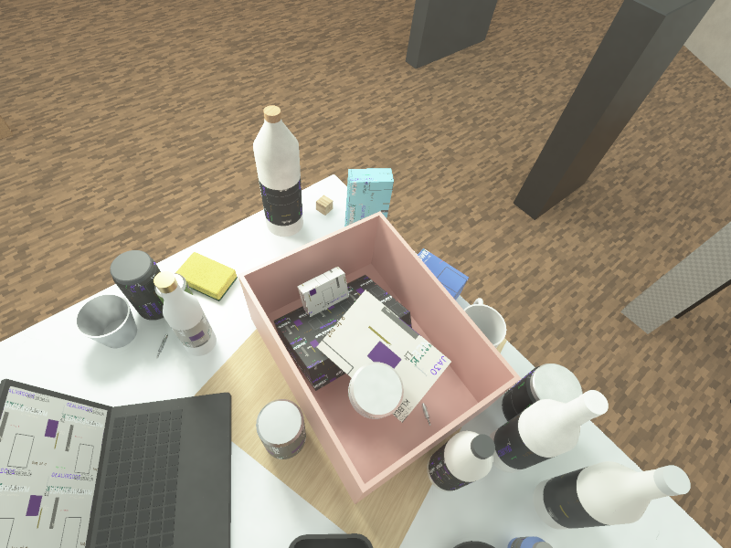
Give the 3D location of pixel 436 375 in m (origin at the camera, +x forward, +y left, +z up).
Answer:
(0.698, -0.117, -0.169)

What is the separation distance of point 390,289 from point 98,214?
1565 millimetres

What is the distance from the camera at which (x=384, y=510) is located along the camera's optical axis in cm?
70.0

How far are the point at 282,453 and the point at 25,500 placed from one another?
1.125 feet

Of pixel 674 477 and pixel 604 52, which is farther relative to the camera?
pixel 604 52

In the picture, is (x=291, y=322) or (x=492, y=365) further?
(x=291, y=322)

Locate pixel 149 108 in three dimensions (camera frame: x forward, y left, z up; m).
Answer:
(2.268, 1.164, 0.894)

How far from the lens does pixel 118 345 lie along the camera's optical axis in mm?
801

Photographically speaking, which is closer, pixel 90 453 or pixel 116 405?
pixel 90 453

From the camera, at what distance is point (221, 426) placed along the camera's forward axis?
29.09 inches

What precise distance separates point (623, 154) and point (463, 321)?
88.47 inches

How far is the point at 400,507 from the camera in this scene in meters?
0.704

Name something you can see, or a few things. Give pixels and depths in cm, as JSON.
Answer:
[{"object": "bottle", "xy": [279, 174], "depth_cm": 83.0}, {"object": "block", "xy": [324, 205], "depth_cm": 101.9}, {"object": "cup", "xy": [107, 320], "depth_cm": 82.6}, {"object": "laptop", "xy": [113, 471], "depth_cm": 68.5}]

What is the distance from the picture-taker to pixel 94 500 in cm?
65.9

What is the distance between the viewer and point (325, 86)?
98.86 inches

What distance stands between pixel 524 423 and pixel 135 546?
612 mm

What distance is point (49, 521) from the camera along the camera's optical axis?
585mm

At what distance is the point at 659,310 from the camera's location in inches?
65.11
